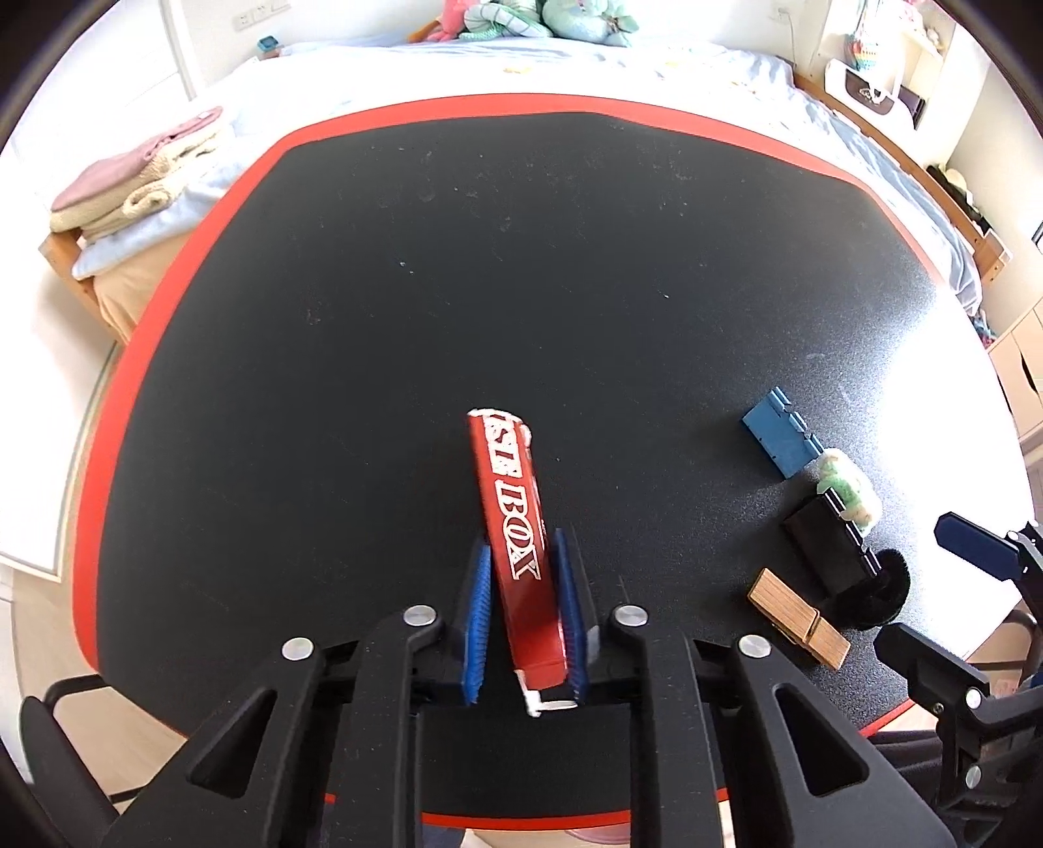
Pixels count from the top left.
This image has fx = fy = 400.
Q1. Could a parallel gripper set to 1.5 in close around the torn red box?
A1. yes

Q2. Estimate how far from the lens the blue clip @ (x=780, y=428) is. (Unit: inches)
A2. 5.2

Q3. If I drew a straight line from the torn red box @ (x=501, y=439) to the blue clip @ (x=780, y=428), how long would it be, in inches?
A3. 4.2

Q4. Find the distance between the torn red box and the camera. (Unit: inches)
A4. 4.7

